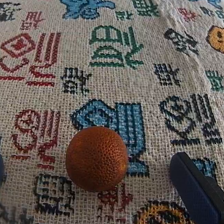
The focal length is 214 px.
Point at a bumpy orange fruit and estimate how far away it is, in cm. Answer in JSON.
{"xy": [96, 158], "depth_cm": 8.5}
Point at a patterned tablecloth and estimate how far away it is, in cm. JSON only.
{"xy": [122, 46], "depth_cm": 16.8}
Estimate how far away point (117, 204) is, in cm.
9.8
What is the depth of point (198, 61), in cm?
15.8
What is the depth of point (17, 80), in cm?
14.6
